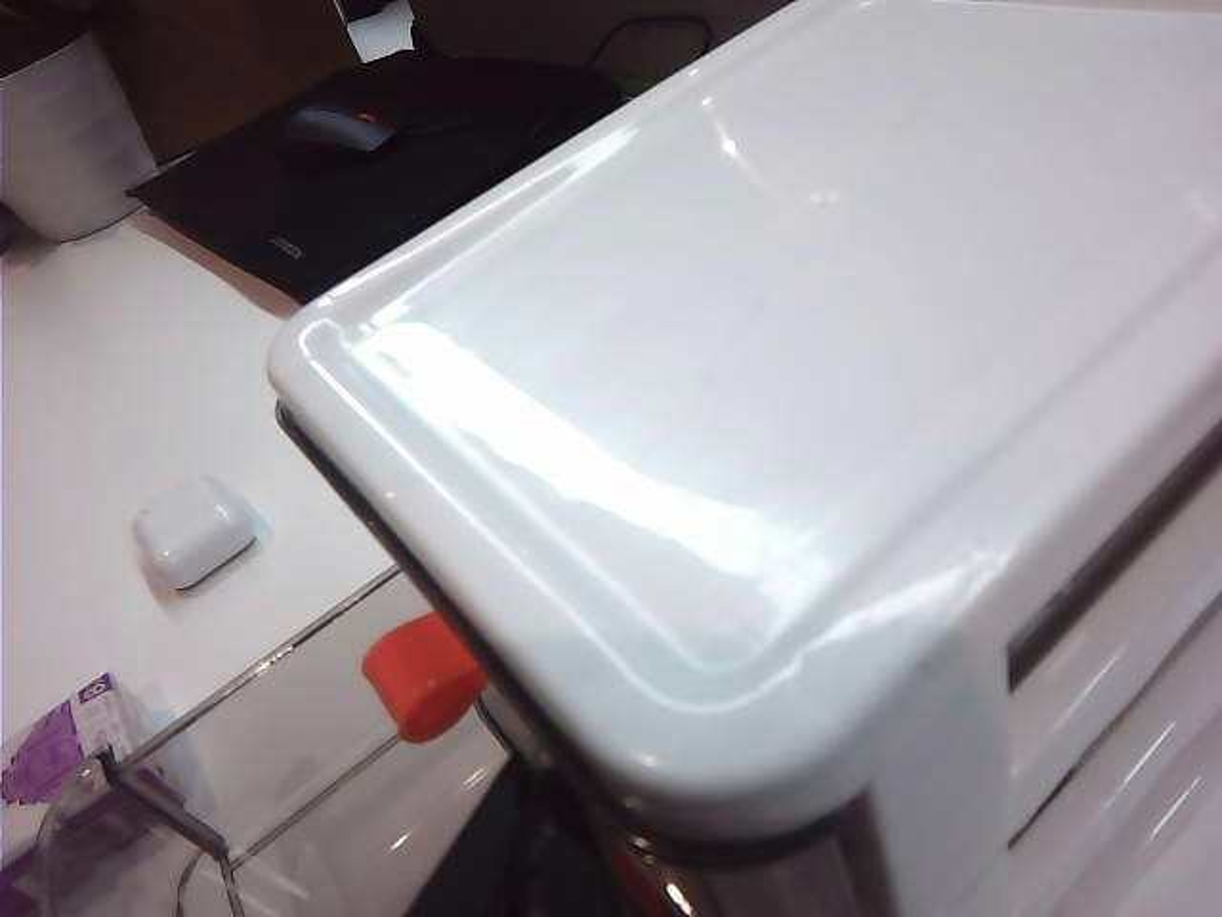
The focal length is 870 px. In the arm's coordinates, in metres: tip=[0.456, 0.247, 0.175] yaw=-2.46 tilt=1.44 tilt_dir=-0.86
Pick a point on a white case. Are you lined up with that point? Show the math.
White case: at (193, 533)
Spot straight below the gripper: (540, 793)
Offset right in the picture ≈ -0.210 m
Offset up in the picture ≈ 0.212 m
Picture right, in the arm's axes = (cos(yaw), sin(yaw)) = (cos(-2.46), sin(-2.46)) = (-0.777, -0.630)
Picture up, in the arm's axes = (-sin(yaw), cos(yaw)) = (0.630, -0.777)
Move = offset right × picture right + offset up × picture up = -0.210 × (-0.777, -0.630) + 0.212 × (0.630, -0.777) = (0.297, -0.032) m
Goal = tip + move = (0.456, 0.247) + (0.297, -0.032) = (0.753, 0.215) m
Length of the move = √(0.297² + (-0.032)²) = 0.299 m
Lined up (within 0.02 m)? 0.299 ≥ 0.02, so no
